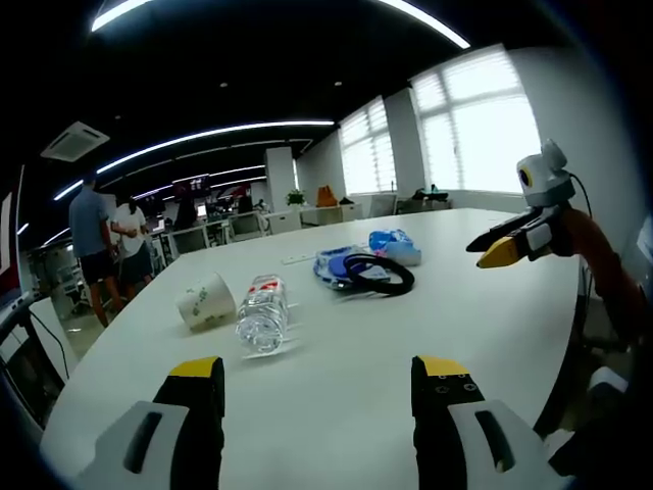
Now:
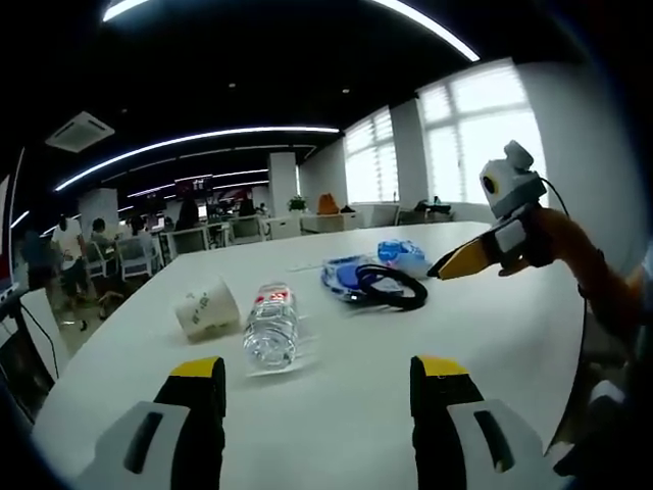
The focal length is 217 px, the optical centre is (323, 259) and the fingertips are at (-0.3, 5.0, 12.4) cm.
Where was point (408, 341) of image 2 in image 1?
[393, 325]
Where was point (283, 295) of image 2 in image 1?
[273, 285]
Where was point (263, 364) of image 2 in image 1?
[256, 348]
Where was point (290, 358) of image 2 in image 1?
[279, 342]
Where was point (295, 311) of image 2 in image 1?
[283, 299]
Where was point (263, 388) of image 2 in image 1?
[256, 368]
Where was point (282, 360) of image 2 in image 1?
[272, 344]
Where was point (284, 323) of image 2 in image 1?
[273, 310]
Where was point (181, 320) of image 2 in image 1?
[182, 313]
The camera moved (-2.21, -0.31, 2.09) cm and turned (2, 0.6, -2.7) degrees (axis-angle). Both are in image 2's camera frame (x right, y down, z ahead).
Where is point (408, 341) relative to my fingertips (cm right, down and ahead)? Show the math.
Match in image 1: (393, 325)
Lens distortion: too large to triangulate
Depth ≈ 23.3 cm
Right of the camera ≈ 10.2 cm
Down from the camera ≈ 9.9 cm
Offset = (right, down, depth) − fingertips = (10.2, 9.9, 23.3) − (-0.3, 5.0, 12.4) = (10.5, 4.9, 10.9) cm
Would the fingertips close on that exact spot? no
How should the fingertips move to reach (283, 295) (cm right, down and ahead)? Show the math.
Match in image 1: (273, 285)
Lens distortion: small
Corrected for the turn = (273, 285) rotated by (-2, -0.6, 2.7) degrees = (269, 290)
Parallax in x = 269 − 283 = -14 px
Pixels from centre = 269 − 323 = -54 px
Depth = (focal length × move right − pixels from centre × move ahead) ÷ parallax = (217 × (-2.21) − (-54) × 2.09) ÷ (-14) = (-479.57 − (-112.86)) ÷ (-14) = -366.71 ÷ (-14) = 26.2 cm
Right of the camera ≈ -5.1 cm
Down from the camera ≈ 4.5 cm
Offset = (right, down, depth) − fingertips = (-5.1, 4.5, 26.2) − (-0.3, 5.0, 12.4) = (-4.8, -0.5, 13.8) cm
Would the fingertips close on that exact spot? no
